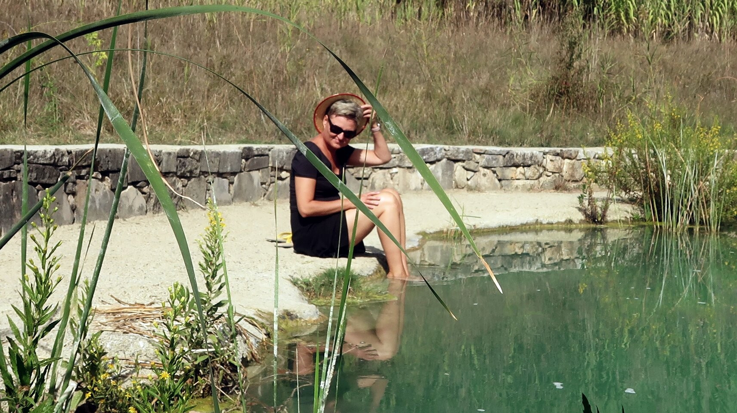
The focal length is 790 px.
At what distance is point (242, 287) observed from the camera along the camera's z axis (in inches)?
168

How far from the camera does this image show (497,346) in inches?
150

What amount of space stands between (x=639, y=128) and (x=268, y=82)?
4.11m

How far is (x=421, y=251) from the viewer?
19.5 ft

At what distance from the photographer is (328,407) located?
2.99m

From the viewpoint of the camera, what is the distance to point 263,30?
407 inches

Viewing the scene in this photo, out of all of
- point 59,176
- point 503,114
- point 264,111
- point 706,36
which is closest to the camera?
point 264,111

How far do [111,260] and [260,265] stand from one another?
91 centimetres

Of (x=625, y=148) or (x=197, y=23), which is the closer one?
(x=625, y=148)

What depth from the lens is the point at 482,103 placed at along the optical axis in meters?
10.0

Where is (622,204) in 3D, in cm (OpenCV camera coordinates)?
(251, -2, 784)

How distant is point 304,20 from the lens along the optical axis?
36.8 ft

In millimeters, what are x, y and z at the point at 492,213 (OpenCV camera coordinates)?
(1151, 62, 7355)

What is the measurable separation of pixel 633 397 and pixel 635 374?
10.8 inches

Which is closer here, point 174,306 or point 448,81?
point 174,306

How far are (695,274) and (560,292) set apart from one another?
1.10m

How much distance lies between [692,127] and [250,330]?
641 centimetres

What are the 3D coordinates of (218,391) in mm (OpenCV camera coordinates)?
(-553, 683, 2922)

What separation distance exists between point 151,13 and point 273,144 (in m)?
6.65

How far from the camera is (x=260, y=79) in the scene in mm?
9102

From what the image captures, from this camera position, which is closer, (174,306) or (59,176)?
(174,306)

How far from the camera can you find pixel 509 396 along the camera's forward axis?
318cm

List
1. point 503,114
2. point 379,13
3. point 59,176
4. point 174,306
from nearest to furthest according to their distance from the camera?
point 174,306 → point 59,176 → point 503,114 → point 379,13
